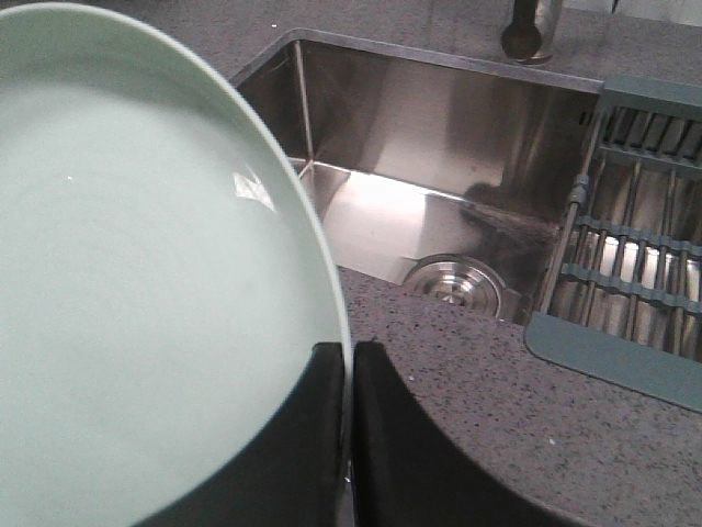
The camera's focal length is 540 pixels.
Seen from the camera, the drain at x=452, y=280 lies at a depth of 62 centimeters.
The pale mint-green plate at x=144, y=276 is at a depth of 15 centimeters.
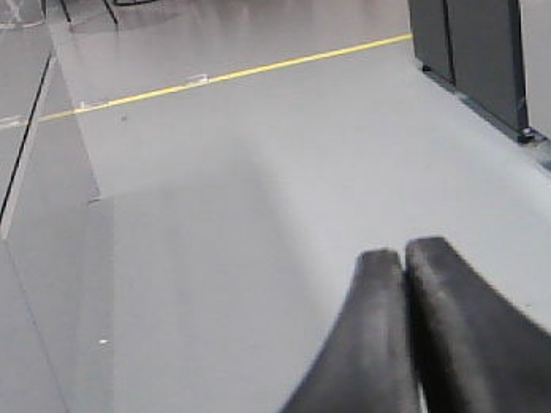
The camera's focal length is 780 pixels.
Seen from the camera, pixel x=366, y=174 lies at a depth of 215 centimeters.
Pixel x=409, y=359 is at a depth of 8 centimeters.
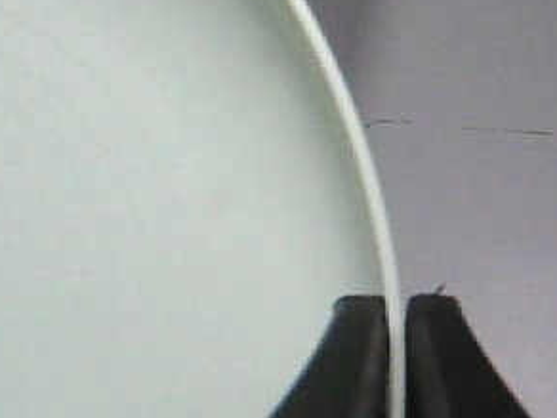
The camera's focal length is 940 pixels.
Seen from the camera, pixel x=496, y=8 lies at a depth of 160 centimeters.
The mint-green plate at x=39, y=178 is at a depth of 17 centimeters.
